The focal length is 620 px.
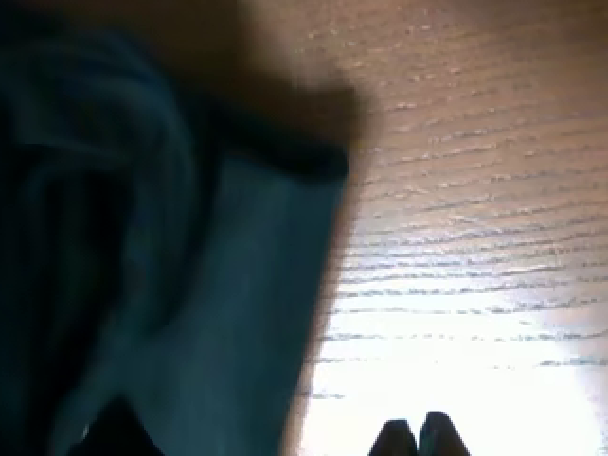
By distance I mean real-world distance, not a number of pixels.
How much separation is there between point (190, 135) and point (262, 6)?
4.7 centimetres

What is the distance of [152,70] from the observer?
20.8 cm

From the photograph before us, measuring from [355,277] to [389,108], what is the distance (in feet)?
0.189

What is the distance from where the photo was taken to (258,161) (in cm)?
20.7

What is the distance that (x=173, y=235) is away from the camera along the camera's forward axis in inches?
8.71

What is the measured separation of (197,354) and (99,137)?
0.271 ft

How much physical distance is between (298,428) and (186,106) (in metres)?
0.120

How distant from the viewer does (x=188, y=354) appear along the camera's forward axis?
231 mm

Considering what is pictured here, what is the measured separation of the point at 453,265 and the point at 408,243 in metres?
0.017

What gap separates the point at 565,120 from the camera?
0.175 meters

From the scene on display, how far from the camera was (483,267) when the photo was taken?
0.193 metres

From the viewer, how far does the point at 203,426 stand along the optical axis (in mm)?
235

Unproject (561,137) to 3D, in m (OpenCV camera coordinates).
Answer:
(0.078, -0.028, 0.177)

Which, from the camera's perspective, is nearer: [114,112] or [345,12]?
[345,12]

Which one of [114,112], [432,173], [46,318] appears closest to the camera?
[432,173]

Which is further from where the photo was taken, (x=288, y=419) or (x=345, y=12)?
(x=288, y=419)

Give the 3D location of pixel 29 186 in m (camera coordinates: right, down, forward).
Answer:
(-0.094, -0.014, 0.234)

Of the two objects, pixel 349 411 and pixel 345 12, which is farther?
pixel 349 411

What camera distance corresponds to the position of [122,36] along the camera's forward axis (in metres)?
0.211

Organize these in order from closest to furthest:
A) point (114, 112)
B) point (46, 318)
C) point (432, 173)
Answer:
point (432, 173) → point (114, 112) → point (46, 318)

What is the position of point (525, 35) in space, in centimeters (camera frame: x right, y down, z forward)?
(6.6, -5.8, 17.5)

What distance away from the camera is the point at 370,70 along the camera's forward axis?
19.4 cm

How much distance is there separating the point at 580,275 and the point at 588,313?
0.50 inches
